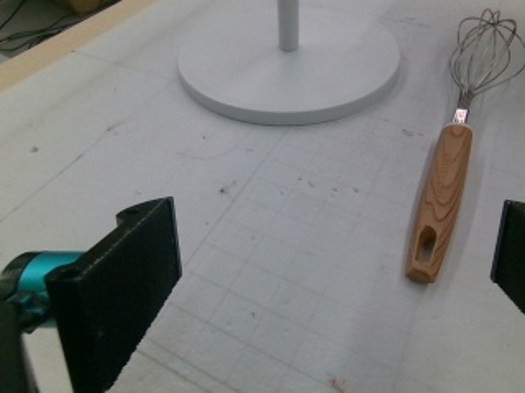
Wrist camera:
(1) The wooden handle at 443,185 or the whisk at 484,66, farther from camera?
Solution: The whisk
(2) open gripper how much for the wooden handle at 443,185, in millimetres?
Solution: 23 mm
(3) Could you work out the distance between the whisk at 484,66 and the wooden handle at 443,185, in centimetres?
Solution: 19.5 cm
